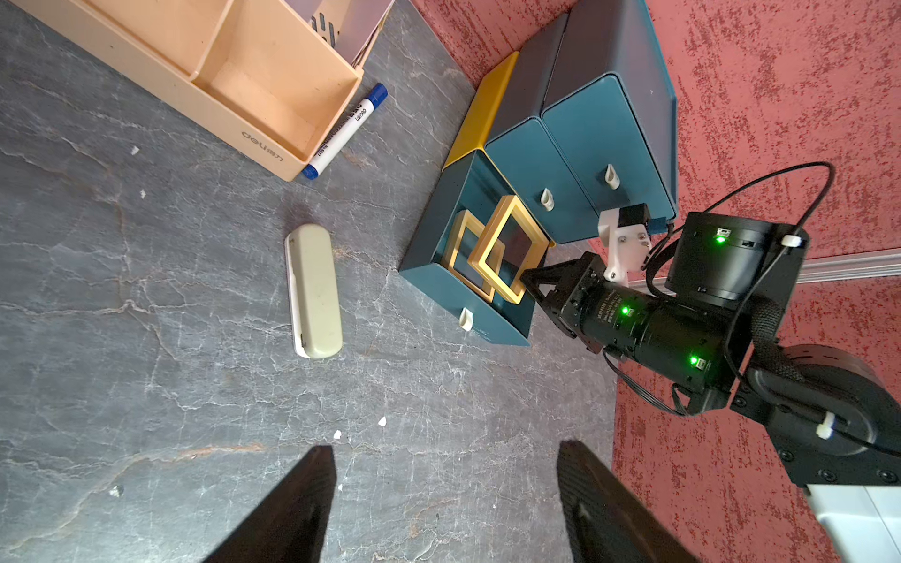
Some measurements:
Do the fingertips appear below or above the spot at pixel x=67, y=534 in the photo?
above
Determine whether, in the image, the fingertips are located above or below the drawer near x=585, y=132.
below
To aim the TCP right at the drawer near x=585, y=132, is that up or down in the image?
up
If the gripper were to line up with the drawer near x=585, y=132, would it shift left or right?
right
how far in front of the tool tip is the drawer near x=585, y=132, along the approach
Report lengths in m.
about 0.282 m
